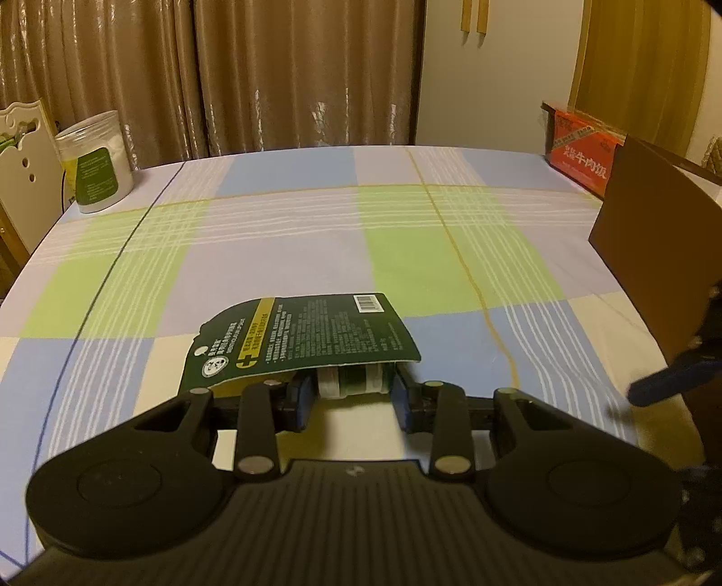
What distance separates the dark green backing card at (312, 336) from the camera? 5.9 inches.
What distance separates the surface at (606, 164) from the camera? 12.2 inches.
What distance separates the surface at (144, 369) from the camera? 6.6 inches.
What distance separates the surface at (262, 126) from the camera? 45.3 inches.
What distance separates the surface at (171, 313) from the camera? 7.9 inches.
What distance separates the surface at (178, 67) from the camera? 34.9 inches.
